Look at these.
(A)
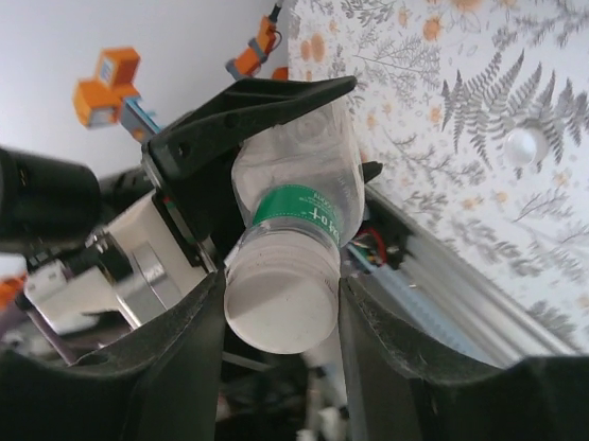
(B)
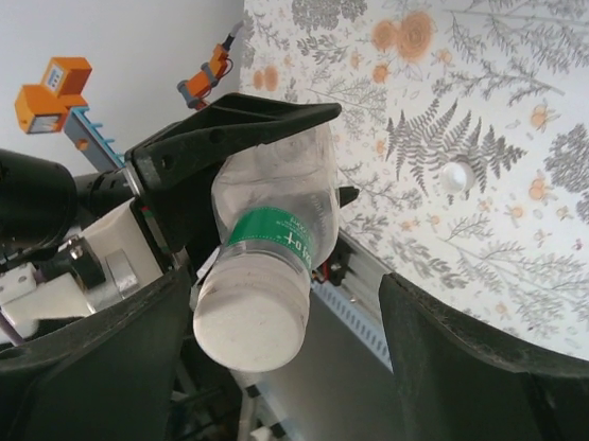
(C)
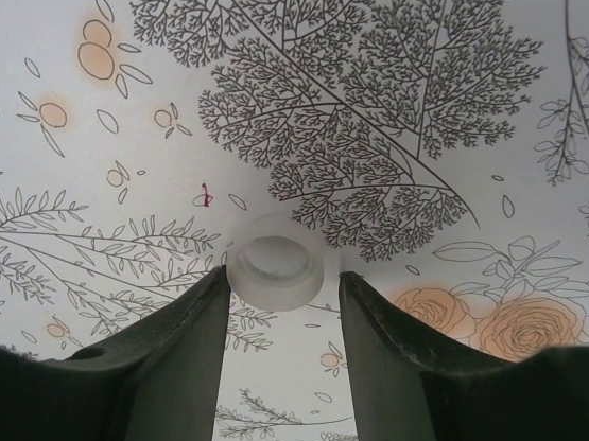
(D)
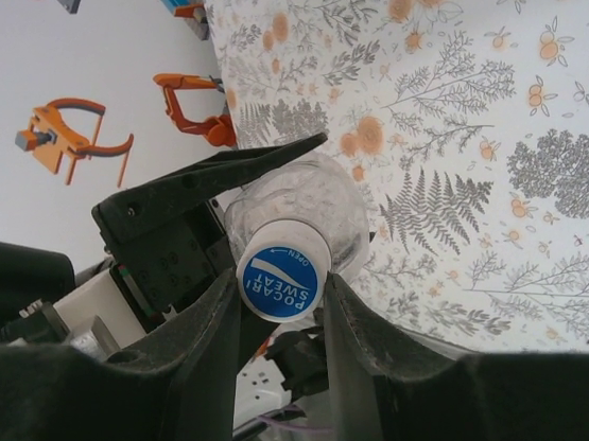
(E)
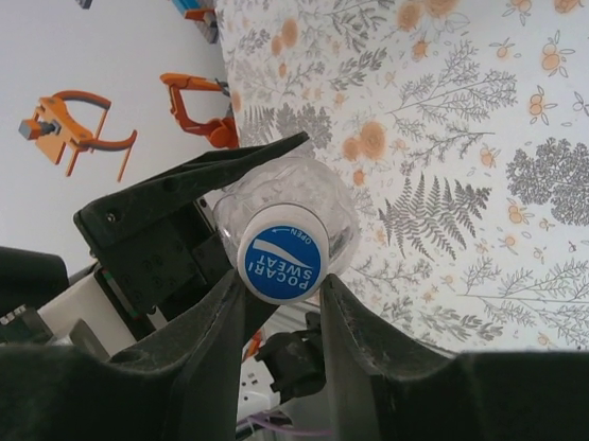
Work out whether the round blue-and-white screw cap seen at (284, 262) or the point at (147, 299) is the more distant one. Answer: point at (147, 299)
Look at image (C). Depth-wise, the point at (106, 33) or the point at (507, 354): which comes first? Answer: point at (106, 33)
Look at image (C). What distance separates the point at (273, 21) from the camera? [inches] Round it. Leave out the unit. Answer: 4
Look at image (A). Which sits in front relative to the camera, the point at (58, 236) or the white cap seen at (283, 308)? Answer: white cap seen at (283, 308)
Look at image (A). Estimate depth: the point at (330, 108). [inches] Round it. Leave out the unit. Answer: 9
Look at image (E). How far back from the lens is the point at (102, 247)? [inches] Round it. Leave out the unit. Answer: 8
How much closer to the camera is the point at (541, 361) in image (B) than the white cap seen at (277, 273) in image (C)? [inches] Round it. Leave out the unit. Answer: 3
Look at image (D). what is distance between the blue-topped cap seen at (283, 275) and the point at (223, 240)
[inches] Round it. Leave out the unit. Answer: 5
